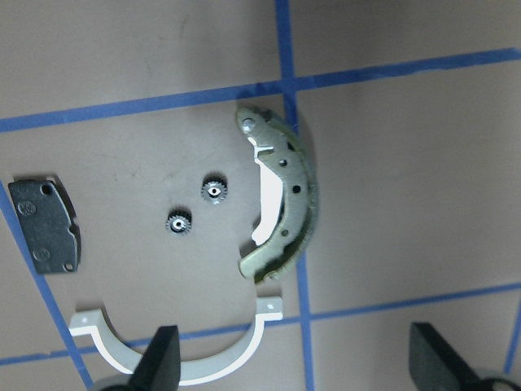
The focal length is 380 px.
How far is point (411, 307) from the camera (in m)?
0.408
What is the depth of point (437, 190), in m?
0.342
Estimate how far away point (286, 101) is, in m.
0.294
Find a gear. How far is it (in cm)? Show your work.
Pixel: (214, 191)
Opposite edges: (201, 192), (226, 192)
Apparent span = 226 - 201 = 25 px
Physical span ≈ 2.1 cm
Depth = focal length * physical span / apparent span = 380 * 2.1 / 25 = 31.9 cm
